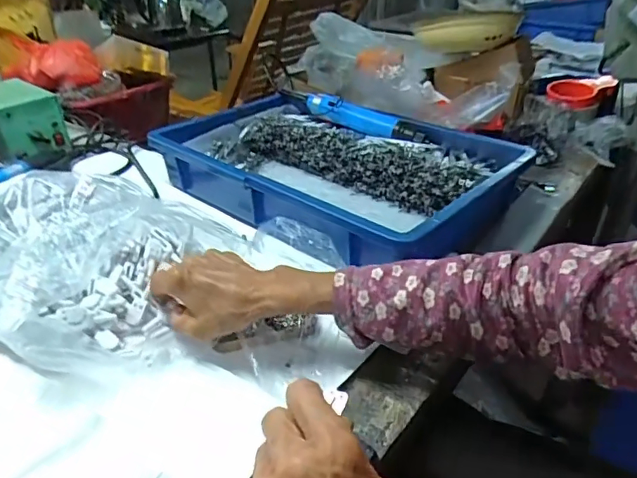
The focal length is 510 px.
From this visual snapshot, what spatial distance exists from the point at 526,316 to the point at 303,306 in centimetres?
16.1

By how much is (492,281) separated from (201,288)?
22.2cm

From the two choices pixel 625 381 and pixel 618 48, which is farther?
pixel 618 48

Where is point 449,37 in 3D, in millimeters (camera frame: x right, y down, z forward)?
(232, -359, 900)

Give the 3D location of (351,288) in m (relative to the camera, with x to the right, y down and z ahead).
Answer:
(0.025, 0.037, 0.385)

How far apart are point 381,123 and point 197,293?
0.457m

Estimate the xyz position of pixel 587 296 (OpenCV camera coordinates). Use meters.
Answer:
(0.162, 0.035, 0.305)

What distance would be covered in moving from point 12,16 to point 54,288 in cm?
108.6

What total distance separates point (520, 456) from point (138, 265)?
0.387 metres

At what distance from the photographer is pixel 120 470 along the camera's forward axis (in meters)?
0.331

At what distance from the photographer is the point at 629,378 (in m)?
0.328

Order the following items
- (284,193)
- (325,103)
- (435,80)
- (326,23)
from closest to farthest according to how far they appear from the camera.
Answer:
(284,193)
(325,103)
(435,80)
(326,23)

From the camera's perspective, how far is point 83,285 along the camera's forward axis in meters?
0.484

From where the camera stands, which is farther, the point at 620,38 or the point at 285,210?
the point at 620,38

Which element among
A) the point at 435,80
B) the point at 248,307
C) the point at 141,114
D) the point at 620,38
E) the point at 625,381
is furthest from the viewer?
the point at 141,114

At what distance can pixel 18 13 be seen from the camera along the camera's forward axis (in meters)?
1.251

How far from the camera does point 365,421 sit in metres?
0.379

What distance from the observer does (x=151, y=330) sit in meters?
0.453

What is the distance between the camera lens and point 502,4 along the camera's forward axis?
1587 mm

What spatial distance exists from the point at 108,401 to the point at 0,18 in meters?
1.208

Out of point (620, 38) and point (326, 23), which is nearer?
point (620, 38)

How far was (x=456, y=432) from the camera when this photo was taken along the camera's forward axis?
0.423 m

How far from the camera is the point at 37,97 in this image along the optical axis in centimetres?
81.4
